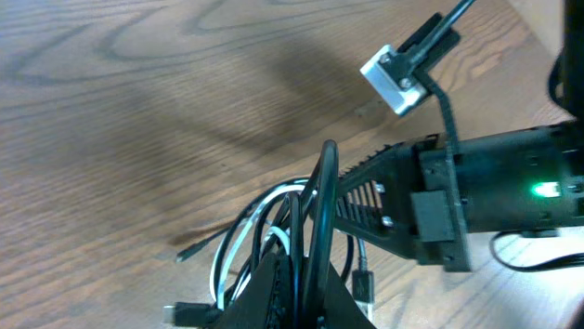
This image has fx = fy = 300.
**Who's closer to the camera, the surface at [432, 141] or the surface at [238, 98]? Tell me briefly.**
The nearer one is the surface at [432, 141].

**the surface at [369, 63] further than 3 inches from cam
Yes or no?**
Yes.

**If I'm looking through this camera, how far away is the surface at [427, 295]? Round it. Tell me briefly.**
The camera is 15 inches from the surface at [427, 295].

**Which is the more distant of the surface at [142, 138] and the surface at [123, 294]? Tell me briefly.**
I think the surface at [142, 138].

